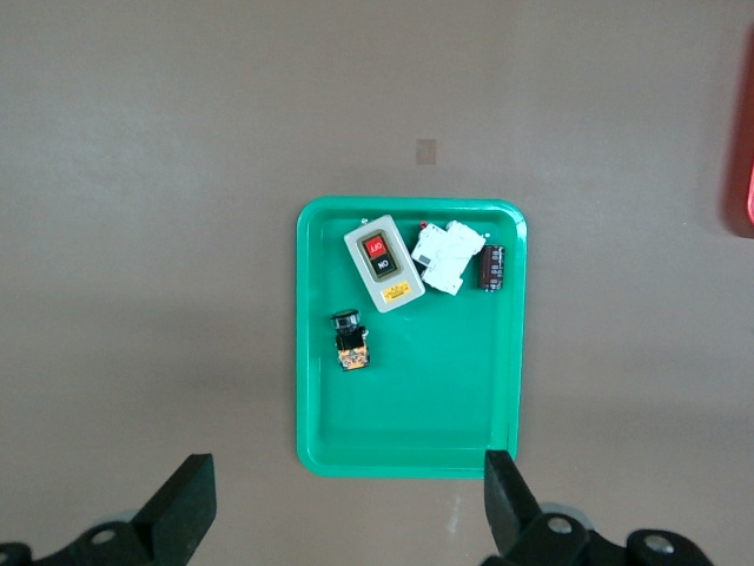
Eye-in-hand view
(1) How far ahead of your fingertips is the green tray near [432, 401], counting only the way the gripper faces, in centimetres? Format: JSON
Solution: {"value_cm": 39.3}
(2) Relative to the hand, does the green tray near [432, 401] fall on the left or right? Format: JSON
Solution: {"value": "right"}
